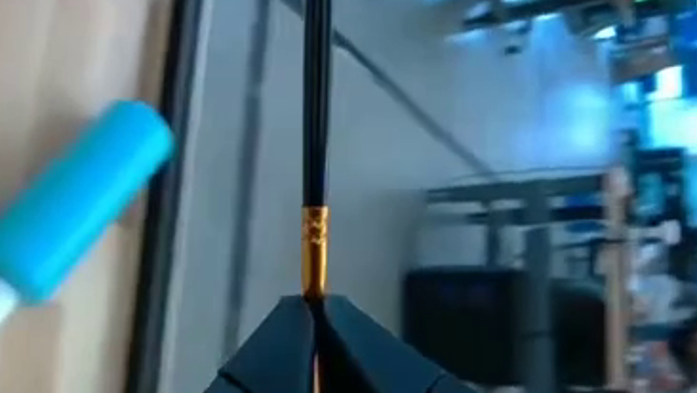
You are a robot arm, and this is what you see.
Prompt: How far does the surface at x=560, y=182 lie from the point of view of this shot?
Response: Somewhere near 280.6 cm.

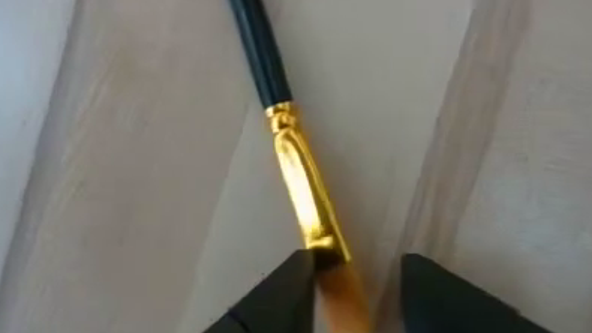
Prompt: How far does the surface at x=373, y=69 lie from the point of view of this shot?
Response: Somewhere near 11.0 cm.

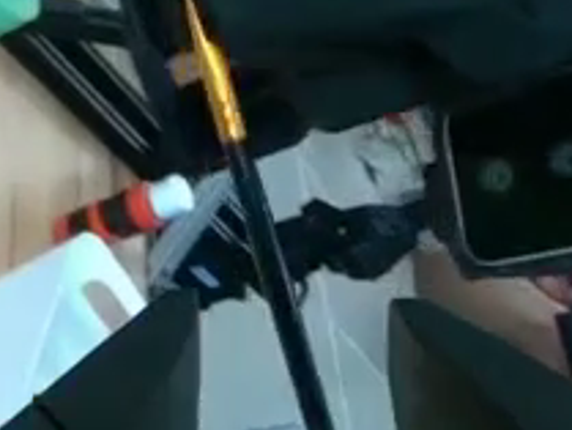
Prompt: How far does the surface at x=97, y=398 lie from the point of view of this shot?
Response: Somewhere near 7.6 cm.

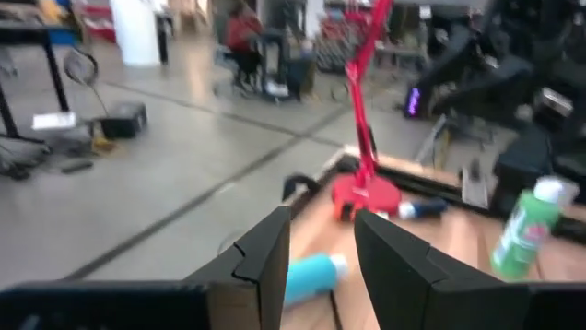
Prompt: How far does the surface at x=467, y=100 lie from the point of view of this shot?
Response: Somewhere near 28.2 cm.

